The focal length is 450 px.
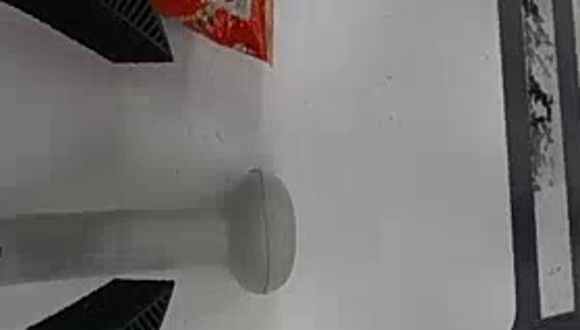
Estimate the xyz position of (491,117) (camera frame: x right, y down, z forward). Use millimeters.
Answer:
(238, -56, 511)

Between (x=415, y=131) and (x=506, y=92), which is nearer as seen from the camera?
(x=415, y=131)

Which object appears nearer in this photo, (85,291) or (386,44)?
(85,291)

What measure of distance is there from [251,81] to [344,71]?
0.309 ft

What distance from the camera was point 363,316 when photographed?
356 mm

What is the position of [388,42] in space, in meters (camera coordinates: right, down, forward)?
(0.092, -0.114, 0.414)

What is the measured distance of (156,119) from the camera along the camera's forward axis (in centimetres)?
27.7

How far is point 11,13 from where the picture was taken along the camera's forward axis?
0.784 feet

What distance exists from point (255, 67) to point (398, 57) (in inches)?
6.43

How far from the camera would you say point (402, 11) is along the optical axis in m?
0.433

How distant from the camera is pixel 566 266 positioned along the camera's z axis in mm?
2260

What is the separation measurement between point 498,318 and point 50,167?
0.448 meters

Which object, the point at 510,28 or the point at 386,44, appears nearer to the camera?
the point at 386,44

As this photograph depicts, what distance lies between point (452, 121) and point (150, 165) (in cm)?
31.9

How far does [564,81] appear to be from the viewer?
2.530 metres

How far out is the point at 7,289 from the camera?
0.227m

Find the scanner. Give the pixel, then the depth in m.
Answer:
(92, 239), 0.249 m

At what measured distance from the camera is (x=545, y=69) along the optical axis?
2.383 m
